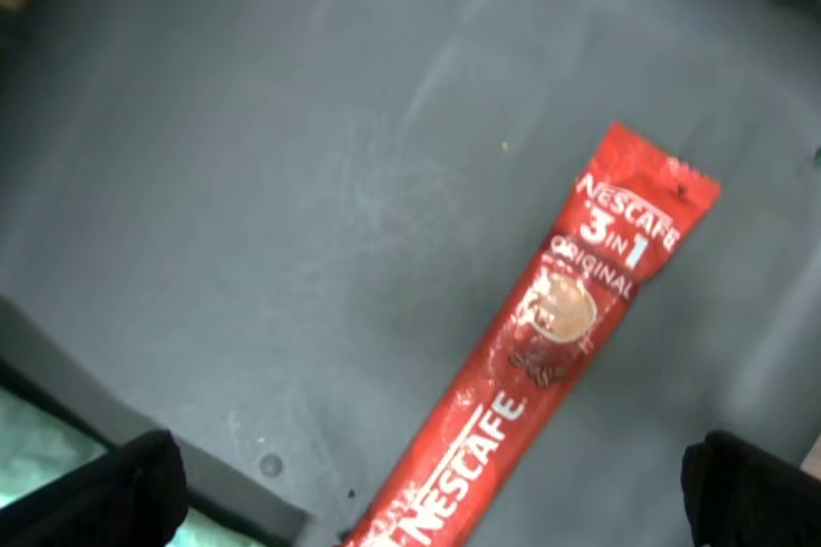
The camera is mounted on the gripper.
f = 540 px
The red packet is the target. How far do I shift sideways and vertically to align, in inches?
2.2 in right and 1.0 in up should do it.
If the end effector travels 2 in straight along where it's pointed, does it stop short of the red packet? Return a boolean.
True
